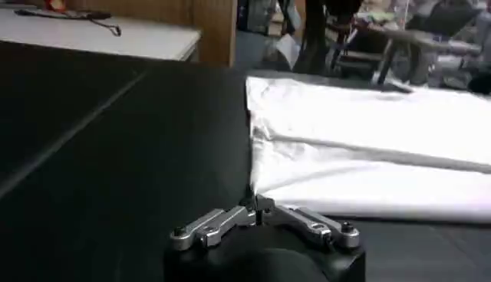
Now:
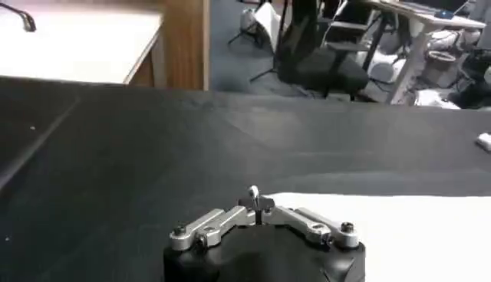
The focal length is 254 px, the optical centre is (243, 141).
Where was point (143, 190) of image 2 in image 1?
[196, 97]
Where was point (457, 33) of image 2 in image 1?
[462, 58]
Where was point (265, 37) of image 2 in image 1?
[285, 63]
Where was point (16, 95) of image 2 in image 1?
[120, 62]
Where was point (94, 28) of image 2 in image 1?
[154, 37]
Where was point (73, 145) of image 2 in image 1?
[156, 81]
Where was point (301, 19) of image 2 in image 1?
[312, 41]
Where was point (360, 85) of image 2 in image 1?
hidden
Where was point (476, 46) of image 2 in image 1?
[478, 68]
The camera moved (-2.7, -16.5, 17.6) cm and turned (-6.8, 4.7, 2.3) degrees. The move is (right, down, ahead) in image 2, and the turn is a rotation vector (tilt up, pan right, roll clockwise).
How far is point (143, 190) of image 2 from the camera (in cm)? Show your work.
Match in image 1: (196, 97)
Lens distortion: small
With the camera's turn undone = (196, 97) rotated by (6.8, -4.7, -2.3) degrees = (170, 66)
Shift in y = 66 - 190 = -124 px
Pixels from centre = 66 - 141 = -75 px
Depth = (focal length * move down - pixels from centre * move ahead) / shift = (254 * (-16.5) - (-75) * 17.6) / (-124) = (-4191 - (-1320)) / (-124) = -2871 / (-124) = 23.2 cm
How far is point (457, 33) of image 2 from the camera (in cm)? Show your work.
Match in image 1: (462, 58)
Lens distortion: small
With the camera's turn undone = (462, 58) rotated by (6.8, -4.7, -2.3) degrees = (433, 21)
Shift in x = 433 - 457 = -24 px
Pixels from centre = 433 - 243 = 190 px
Depth = (focal length * move right - pixels from centre * move ahead) / shift = (254 * (-2.7) - 190 * 17.6) / (-24) = (-685.8 - 3344) / (-24) = -4029.8 / (-24) = 167.9 cm
